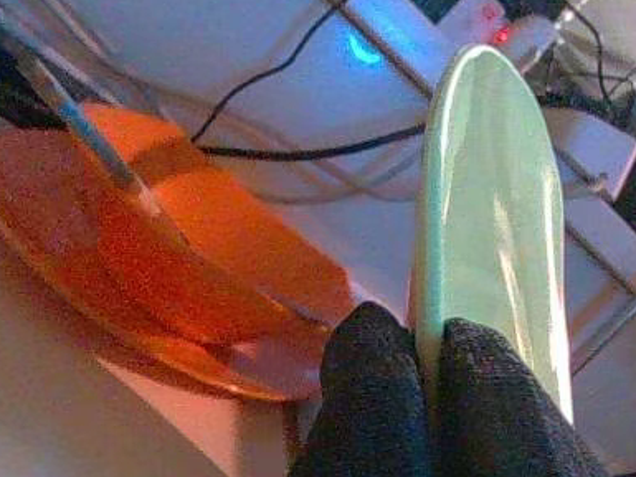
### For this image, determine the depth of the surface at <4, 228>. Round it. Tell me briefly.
Measured from the camera, the surface at <4, 228> is 28 cm away.

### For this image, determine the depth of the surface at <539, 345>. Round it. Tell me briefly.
Measured from the camera, the surface at <539, 345> is 21 cm away.

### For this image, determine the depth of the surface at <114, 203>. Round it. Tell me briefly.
Measured from the camera, the surface at <114, 203> is 29 cm away.

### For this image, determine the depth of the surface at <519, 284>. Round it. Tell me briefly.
Measured from the camera, the surface at <519, 284> is 20 cm away.

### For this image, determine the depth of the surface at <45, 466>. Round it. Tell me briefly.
Measured from the camera, the surface at <45, 466> is 21 cm away.

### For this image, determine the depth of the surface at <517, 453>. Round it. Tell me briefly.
Measured from the camera, the surface at <517, 453> is 6 cm away.

